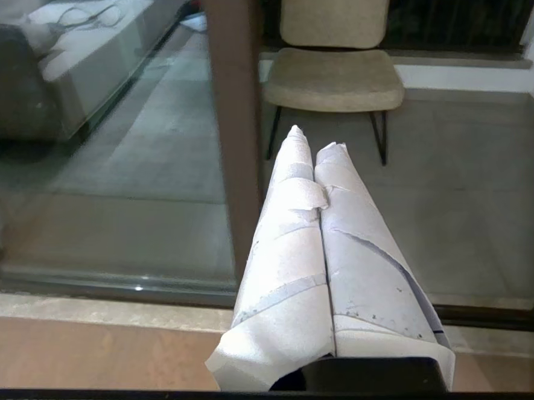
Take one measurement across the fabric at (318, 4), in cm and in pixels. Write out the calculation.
Real size ≈ 53.4 cm
Endpoints: (281, 3), (387, 8)
Size in the image = sqrt((387 - 281)^2 + (8 - 3)^2) = 106 px
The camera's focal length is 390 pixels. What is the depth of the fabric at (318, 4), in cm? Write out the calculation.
Depth = focal length * real size / size in the image = 390 * 53.4 / 106 = 196.5 cm
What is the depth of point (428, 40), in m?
2.23
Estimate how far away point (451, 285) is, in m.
1.43
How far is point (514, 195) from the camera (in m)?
1.74
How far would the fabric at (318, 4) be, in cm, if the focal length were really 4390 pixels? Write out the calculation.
Depth = focal length * real size / size in the image = 4390 * 53.4 / 106 = 2211.6 cm
